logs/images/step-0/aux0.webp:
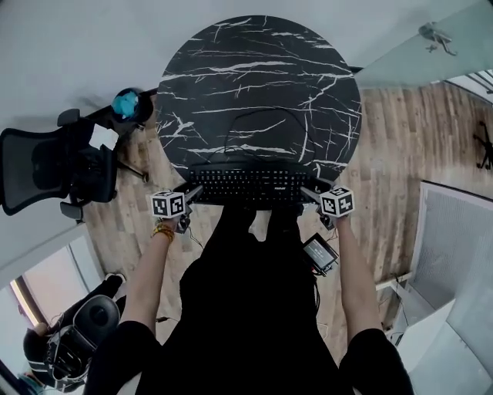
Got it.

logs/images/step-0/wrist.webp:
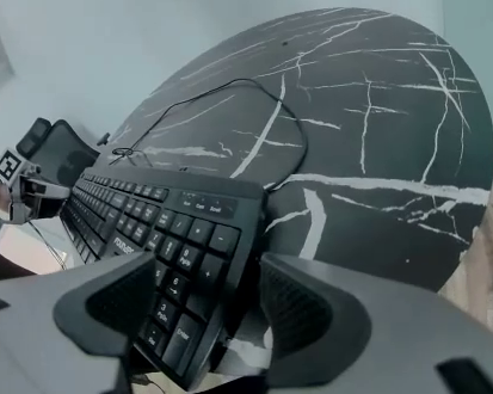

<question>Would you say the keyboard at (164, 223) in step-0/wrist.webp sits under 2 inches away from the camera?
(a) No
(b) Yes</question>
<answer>a</answer>
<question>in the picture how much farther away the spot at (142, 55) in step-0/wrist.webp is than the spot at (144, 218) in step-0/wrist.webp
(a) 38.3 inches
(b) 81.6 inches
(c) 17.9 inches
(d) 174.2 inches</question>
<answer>c</answer>
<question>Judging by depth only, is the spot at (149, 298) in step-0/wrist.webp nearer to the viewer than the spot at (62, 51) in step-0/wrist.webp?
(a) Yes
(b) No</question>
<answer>a</answer>
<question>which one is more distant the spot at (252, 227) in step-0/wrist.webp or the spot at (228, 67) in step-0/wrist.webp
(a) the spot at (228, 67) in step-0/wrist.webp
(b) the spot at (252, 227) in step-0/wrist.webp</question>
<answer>a</answer>
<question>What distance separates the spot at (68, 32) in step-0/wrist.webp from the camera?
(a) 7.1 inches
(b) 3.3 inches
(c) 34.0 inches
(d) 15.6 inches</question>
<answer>d</answer>
